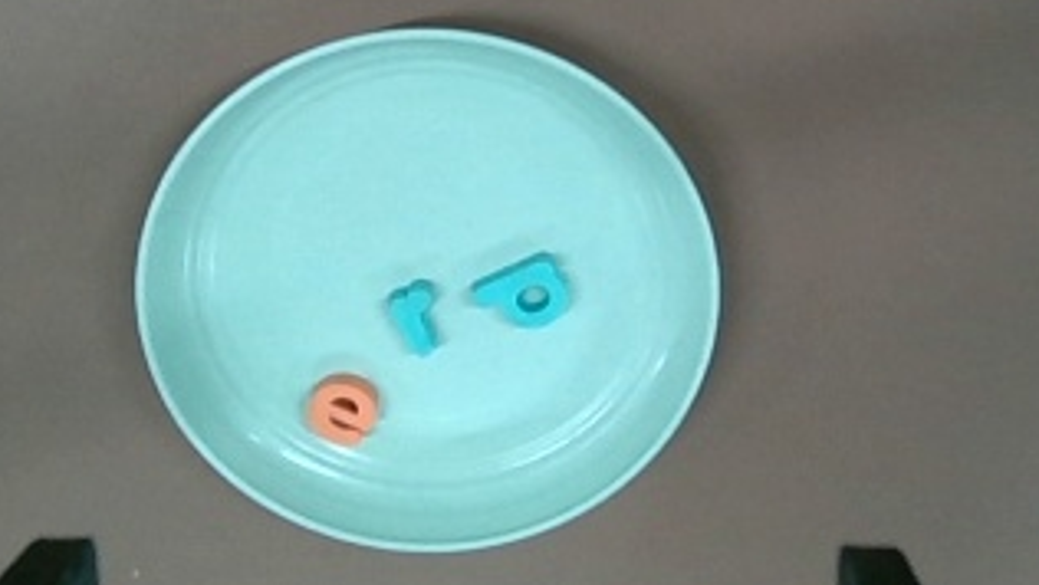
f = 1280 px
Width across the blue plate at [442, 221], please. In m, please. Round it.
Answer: 0.20 metres
